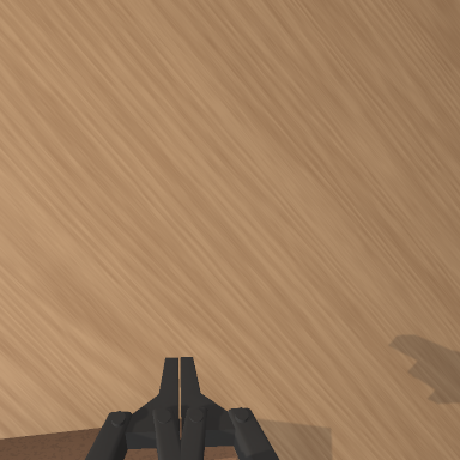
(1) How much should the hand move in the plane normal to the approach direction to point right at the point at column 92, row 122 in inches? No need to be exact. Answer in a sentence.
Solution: 2 inches to the left and 3 inches up should do it.
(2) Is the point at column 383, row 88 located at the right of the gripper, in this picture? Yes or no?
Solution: yes
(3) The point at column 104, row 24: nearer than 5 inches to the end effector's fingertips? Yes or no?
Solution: no
